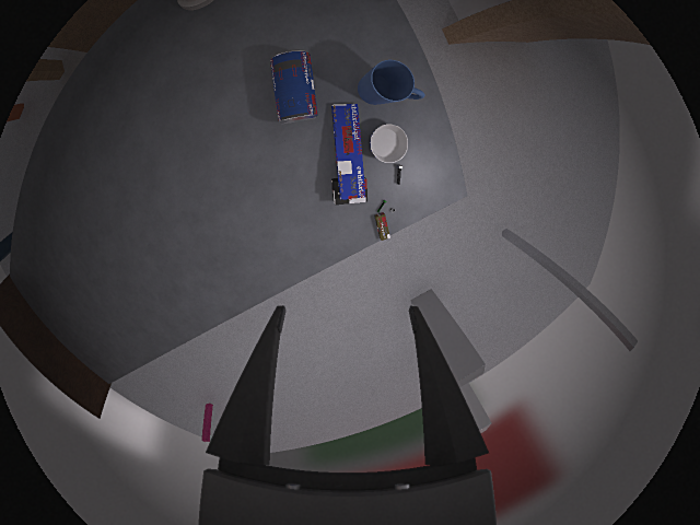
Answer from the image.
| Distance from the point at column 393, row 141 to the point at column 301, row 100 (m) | 0.197 meters |
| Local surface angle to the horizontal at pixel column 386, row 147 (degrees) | 0 degrees |
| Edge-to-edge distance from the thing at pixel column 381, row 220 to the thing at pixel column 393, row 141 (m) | 0.112 meters |
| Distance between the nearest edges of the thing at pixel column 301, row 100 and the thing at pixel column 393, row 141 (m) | 0.103 meters |
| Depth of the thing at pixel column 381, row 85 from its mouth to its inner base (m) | 0.090 meters |
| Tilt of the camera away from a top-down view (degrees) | 35 degrees |
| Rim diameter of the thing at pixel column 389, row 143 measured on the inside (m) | 0.073 meters |
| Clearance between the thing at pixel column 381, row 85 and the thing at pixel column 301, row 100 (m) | 0.080 meters |
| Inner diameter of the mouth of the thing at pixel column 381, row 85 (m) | 0.068 meters |
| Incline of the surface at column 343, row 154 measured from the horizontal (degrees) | 12 degrees |
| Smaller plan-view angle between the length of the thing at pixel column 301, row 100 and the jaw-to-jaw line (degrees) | 84 degrees |
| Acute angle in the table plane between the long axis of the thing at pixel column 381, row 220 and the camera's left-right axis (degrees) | 74 degrees |
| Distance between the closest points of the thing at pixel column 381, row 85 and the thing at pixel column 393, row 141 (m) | 0.039 meters |
